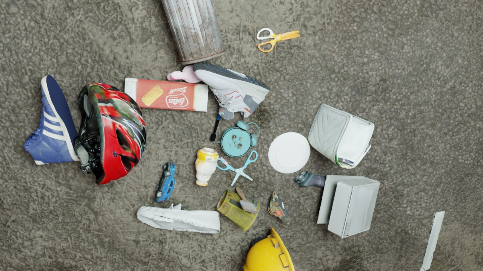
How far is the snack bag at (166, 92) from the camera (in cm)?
94.0
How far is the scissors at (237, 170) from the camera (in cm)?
104.9
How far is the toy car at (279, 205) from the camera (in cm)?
109.4
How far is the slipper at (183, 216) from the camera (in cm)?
102.6
